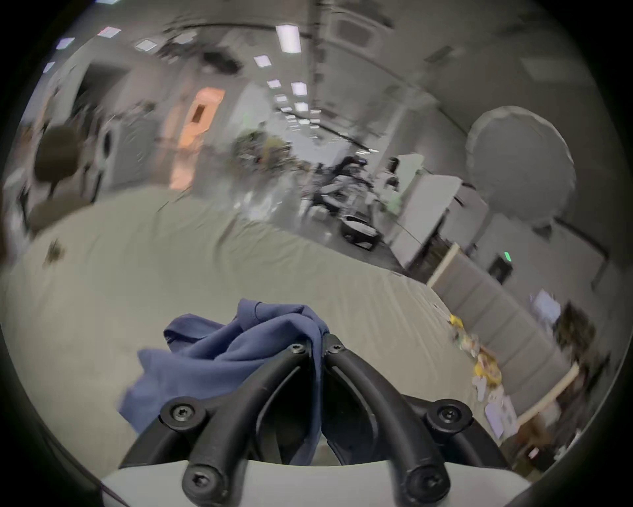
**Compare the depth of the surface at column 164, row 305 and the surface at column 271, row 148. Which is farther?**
the surface at column 271, row 148

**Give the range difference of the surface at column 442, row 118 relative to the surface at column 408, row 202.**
1.00 m

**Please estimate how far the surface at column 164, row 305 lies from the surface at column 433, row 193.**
3.60 m

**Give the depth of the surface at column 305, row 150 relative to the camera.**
6.22 m

